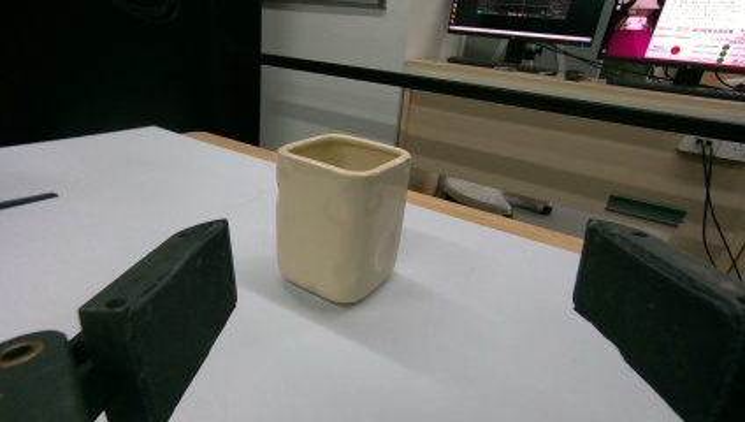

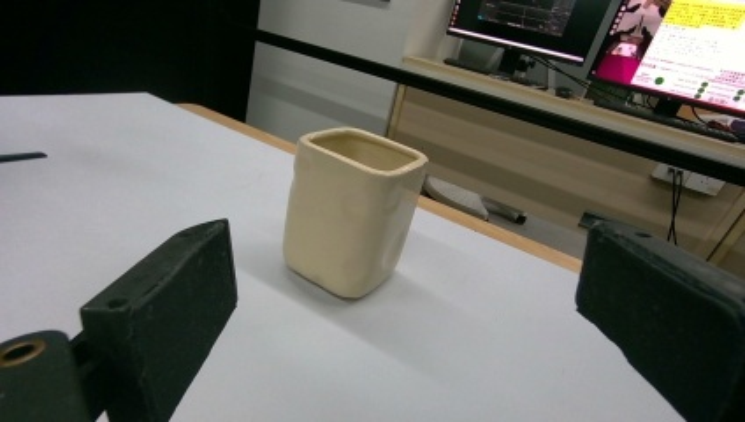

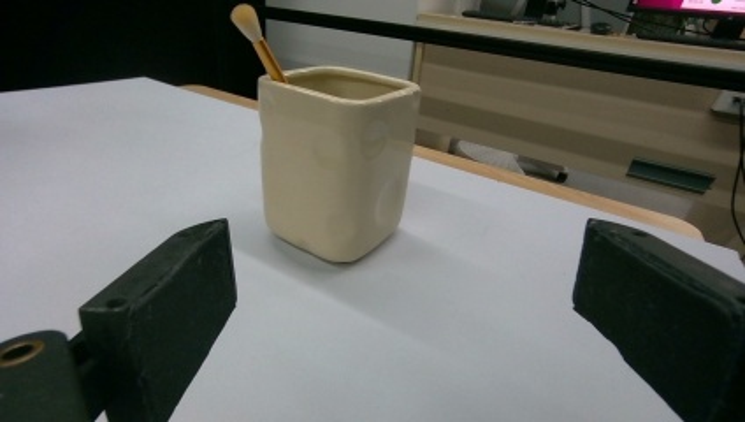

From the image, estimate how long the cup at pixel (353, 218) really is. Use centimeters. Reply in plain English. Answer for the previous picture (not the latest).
About 12.9 centimeters, I think.
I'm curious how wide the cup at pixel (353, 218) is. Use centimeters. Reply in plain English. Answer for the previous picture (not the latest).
The cup at pixel (353, 218): about 9.2 centimeters.
